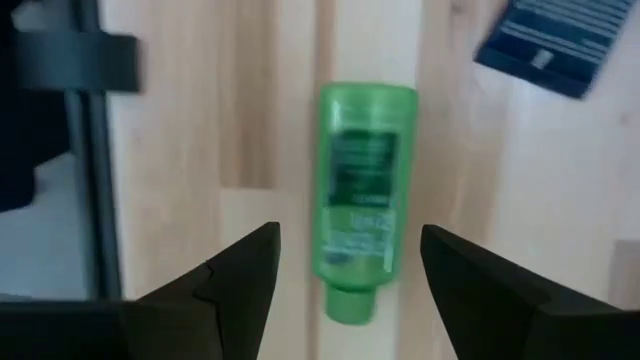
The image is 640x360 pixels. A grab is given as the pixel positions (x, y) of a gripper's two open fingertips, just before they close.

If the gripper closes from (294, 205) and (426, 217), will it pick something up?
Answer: Yes

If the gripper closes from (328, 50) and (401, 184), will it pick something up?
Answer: No

